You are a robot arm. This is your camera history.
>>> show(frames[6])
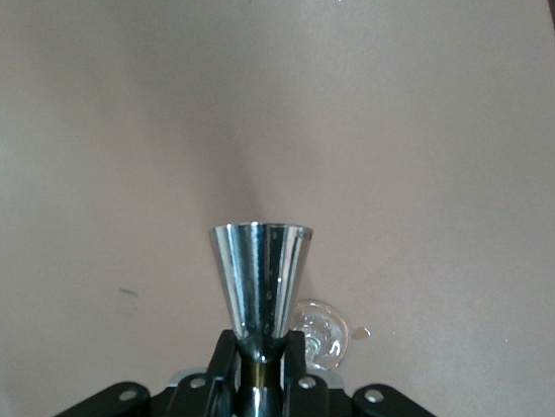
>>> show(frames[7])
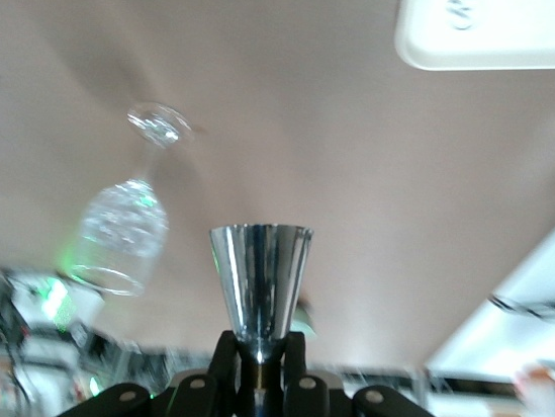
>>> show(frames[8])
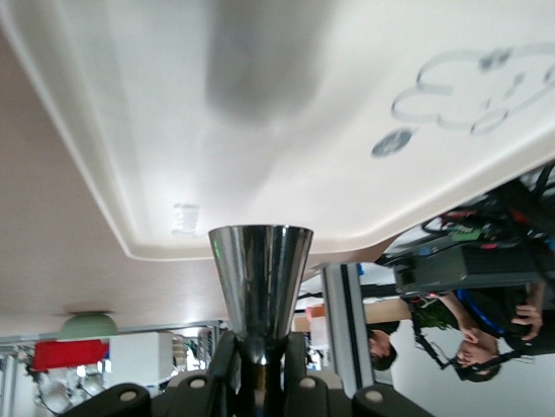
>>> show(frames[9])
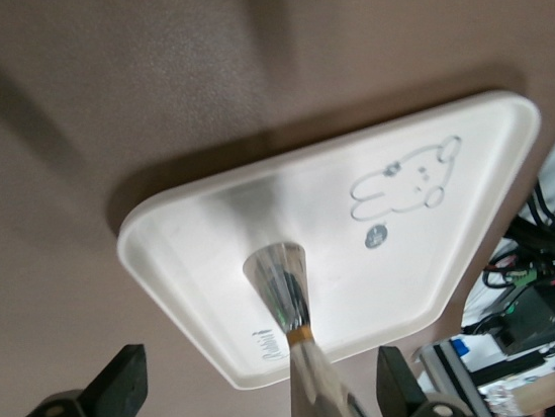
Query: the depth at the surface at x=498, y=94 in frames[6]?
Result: around 12.4 inches
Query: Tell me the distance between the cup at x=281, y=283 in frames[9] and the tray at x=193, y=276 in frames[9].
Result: around 2.1 inches
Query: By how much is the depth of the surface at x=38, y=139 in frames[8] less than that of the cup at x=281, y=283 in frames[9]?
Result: 2.4 inches
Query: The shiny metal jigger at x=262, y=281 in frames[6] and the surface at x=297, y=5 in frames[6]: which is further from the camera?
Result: the surface at x=297, y=5 in frames[6]
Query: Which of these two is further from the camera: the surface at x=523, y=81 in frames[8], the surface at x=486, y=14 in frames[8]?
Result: the surface at x=523, y=81 in frames[8]
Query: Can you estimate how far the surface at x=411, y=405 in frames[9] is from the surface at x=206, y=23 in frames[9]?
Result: around 5.3 inches
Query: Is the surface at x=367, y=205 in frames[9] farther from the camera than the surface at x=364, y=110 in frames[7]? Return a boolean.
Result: false
